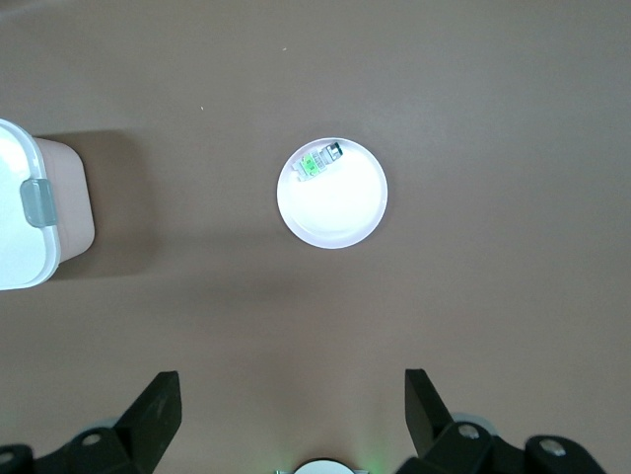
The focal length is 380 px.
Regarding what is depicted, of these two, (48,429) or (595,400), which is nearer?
(595,400)

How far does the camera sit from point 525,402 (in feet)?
2.332

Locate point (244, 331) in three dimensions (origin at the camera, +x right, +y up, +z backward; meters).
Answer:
(-0.137, -0.172, -0.708)

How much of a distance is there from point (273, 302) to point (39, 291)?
1.451ft

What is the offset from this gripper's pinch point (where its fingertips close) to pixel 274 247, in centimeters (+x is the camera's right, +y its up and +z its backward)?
(-6.5, 4.4, -51.4)

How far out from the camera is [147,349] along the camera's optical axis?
0.722 metres

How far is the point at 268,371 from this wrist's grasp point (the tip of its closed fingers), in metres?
0.595

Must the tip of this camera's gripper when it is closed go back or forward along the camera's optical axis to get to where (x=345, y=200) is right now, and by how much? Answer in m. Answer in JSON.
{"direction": "forward", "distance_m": 0.493}

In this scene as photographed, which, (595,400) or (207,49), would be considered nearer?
(207,49)

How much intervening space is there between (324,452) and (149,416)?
0.728 meters

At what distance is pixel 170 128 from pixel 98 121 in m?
0.127

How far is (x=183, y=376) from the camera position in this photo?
730 mm

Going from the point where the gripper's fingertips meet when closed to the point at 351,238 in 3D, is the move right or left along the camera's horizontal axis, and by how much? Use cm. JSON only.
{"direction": "right", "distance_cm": 6.9}

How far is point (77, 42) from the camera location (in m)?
0.629

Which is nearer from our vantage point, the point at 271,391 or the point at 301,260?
the point at 301,260

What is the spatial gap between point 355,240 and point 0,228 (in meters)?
0.522

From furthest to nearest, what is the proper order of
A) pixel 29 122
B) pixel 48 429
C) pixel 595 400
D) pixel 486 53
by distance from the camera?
pixel 48 429, pixel 595 400, pixel 29 122, pixel 486 53

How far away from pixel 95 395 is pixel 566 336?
2.958ft

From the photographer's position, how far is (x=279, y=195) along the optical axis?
2.108 feet

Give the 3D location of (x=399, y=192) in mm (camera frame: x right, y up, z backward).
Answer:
(140, 79, -651)

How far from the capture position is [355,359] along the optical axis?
2.326ft

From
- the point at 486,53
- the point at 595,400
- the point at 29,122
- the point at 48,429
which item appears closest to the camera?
the point at 486,53

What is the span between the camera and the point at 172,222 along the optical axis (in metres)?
0.677

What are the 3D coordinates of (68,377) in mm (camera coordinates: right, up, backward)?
(-488, -273, -740)

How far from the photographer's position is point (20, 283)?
0.543 metres

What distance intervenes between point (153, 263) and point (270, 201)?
9.62 inches

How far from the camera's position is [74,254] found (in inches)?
24.75
